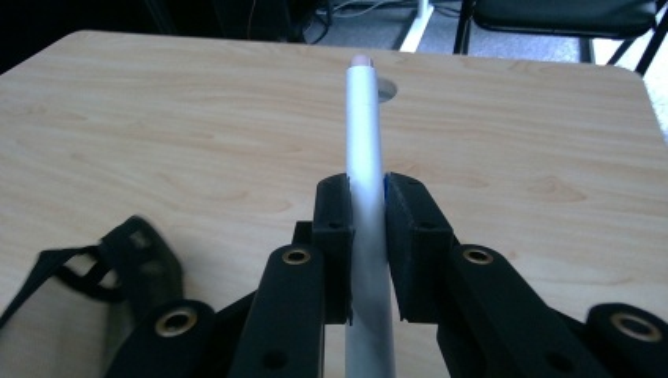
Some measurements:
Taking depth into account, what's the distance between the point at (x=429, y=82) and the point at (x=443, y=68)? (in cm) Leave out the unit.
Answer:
3.1
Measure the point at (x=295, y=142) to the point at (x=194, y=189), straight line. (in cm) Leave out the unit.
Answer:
10.1
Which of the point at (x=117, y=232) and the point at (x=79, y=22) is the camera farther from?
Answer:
point at (x=79, y=22)
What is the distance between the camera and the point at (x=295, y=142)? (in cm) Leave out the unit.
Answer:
32.8
